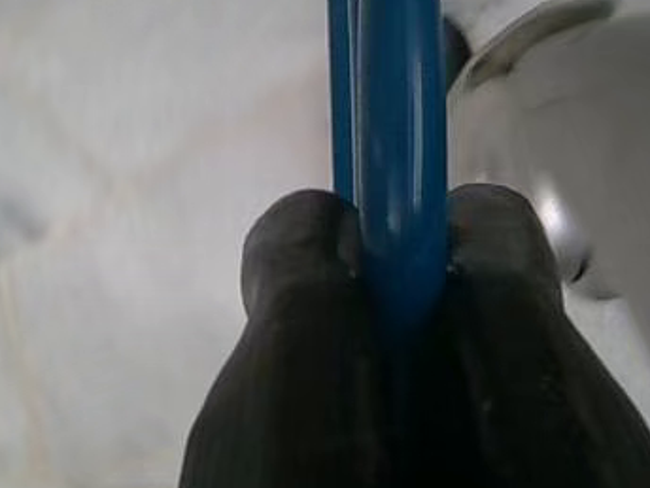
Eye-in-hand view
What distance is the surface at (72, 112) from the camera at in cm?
58.9
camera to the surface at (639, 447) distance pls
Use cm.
6.2
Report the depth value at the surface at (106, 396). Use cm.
65.9
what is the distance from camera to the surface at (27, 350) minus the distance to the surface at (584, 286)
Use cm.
43.0
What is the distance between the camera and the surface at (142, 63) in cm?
57.7
